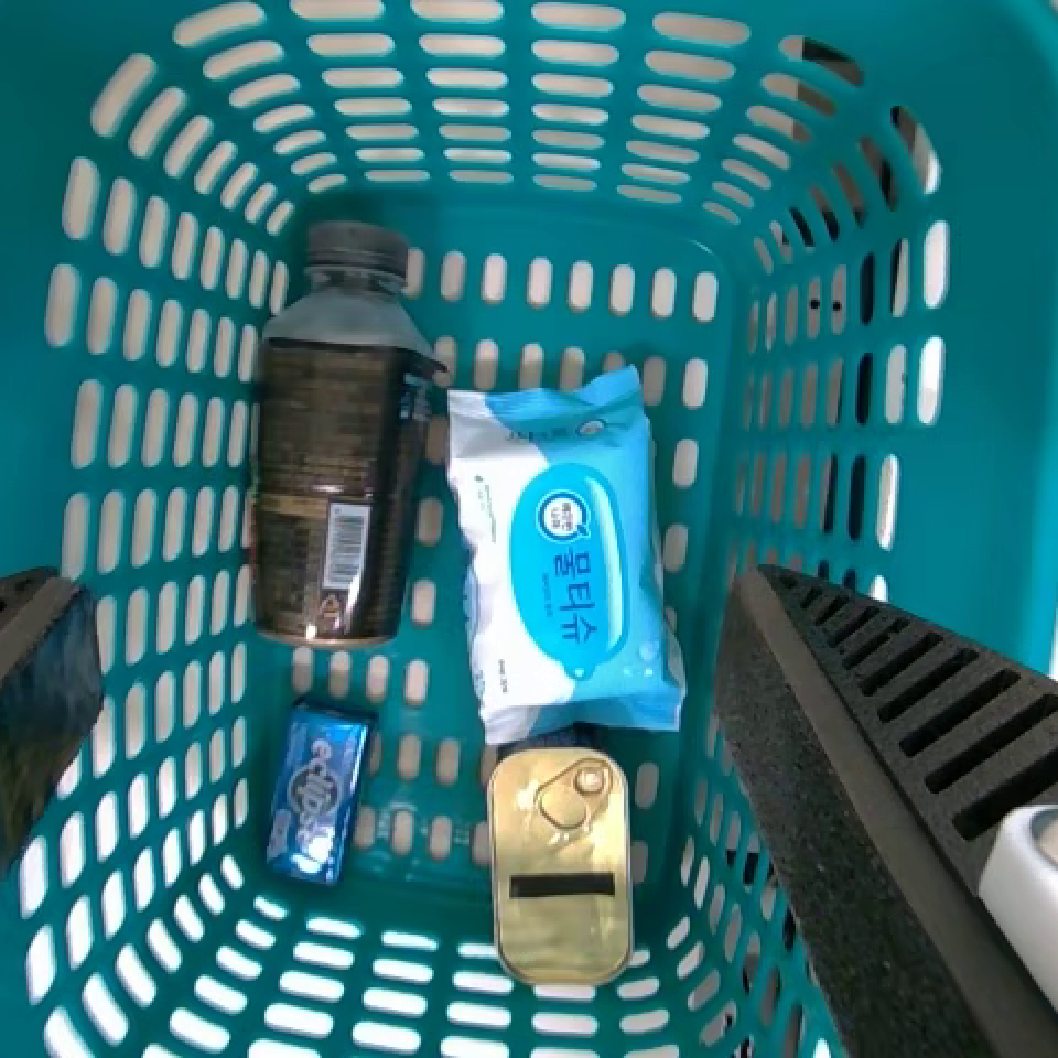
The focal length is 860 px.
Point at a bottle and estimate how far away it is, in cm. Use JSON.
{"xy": [349, 455], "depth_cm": 32.2}
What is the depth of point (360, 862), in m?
0.405
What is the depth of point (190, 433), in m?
0.312
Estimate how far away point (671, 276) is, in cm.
37.5
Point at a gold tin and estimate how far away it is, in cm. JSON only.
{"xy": [558, 884], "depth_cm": 35.0}
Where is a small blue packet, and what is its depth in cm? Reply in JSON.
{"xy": [318, 794], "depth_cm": 38.2}
